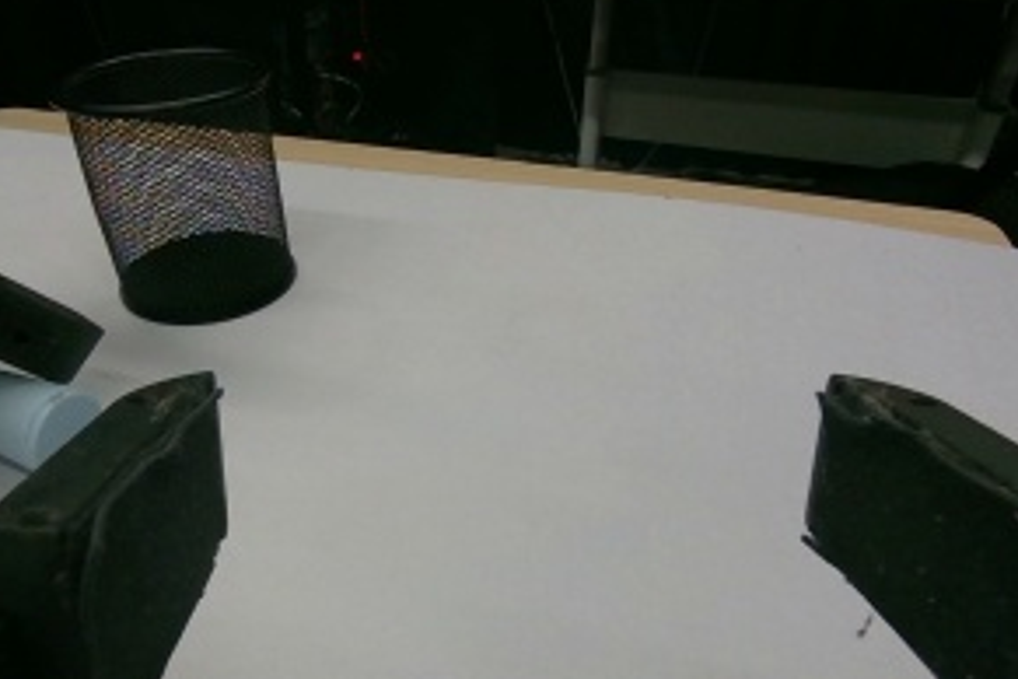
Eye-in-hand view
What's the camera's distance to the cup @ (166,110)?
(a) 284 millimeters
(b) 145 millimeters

(a) 284 millimeters

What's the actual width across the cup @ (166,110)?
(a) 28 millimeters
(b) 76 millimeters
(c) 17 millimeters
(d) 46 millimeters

(b) 76 millimeters

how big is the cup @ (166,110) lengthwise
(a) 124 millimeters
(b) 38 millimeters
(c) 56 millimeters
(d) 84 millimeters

(a) 124 millimeters

